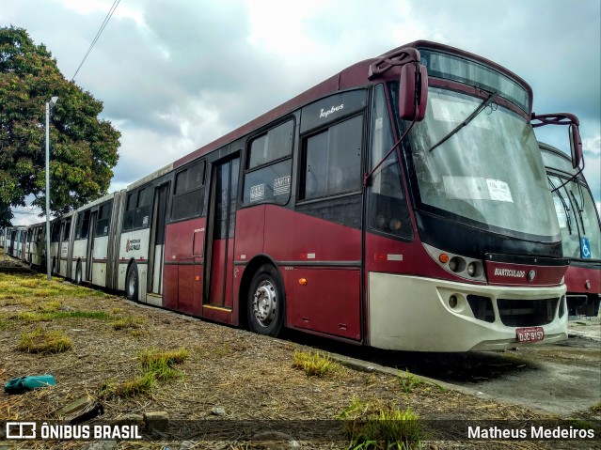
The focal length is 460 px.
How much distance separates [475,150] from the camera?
4705mm

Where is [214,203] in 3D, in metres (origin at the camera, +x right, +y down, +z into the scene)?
(-1.47, -0.37, 8.00)

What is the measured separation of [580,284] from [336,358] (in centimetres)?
507

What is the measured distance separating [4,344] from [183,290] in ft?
13.2

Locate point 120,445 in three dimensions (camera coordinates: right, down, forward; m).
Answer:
(-0.89, 1.10, 2.30)

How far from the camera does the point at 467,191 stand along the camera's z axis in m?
4.45

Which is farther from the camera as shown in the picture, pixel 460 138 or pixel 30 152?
pixel 30 152

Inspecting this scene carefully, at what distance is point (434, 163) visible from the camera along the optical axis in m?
4.43

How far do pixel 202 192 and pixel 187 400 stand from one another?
5730 millimetres

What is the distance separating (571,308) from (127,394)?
6682 millimetres

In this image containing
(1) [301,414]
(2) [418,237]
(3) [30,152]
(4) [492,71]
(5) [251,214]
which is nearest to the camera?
(1) [301,414]

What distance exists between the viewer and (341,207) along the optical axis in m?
4.93

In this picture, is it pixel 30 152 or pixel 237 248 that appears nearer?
pixel 237 248

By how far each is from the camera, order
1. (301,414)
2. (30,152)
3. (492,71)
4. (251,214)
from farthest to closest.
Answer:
(30,152) > (251,214) > (492,71) > (301,414)

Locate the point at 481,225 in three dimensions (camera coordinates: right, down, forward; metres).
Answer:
(1.69, 0.00, 4.35)

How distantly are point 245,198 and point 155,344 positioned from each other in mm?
2845

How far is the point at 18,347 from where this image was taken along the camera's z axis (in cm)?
436

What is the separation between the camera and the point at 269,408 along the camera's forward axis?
2.82 m

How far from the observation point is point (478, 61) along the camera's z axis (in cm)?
513

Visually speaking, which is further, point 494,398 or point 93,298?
point 93,298

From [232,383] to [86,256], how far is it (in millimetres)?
15477

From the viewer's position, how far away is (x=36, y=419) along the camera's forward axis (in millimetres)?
2620

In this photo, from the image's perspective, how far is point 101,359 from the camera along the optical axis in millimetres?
4010
